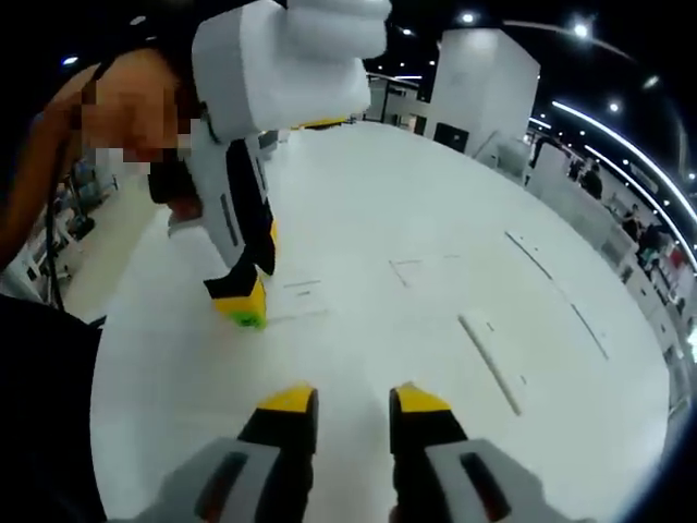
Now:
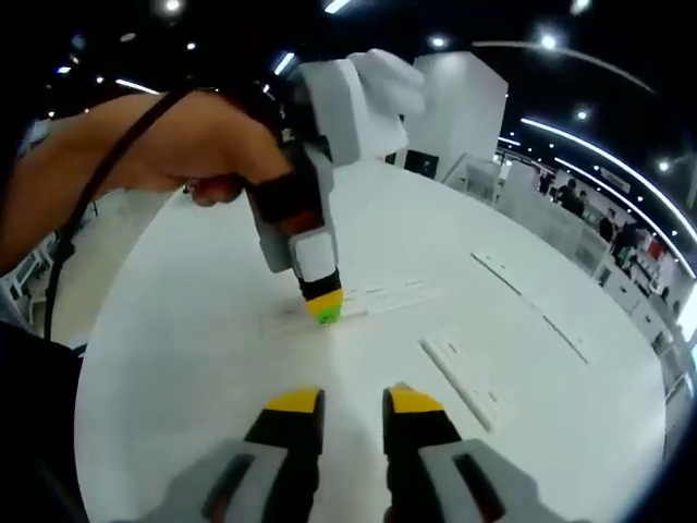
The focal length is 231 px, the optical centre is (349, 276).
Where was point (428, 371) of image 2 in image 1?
[465, 347]
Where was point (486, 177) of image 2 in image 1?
[517, 156]
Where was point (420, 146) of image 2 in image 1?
[451, 120]
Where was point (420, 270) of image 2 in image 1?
[457, 245]
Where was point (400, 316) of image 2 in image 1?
[439, 290]
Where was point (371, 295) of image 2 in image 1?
[411, 267]
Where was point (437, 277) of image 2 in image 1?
[473, 253]
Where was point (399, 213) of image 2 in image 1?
[433, 185]
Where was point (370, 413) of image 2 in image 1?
hidden
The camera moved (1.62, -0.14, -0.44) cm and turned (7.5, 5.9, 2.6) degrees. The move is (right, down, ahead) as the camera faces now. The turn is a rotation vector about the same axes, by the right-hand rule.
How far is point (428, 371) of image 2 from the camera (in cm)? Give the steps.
In image 1: (465, 347)
Lens distortion: too large to triangulate
Depth ~ 17.0 cm
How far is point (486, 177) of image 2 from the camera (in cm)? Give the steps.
In image 1: (517, 156)
Lens distortion: too large to triangulate
Depth ~ 189.1 cm
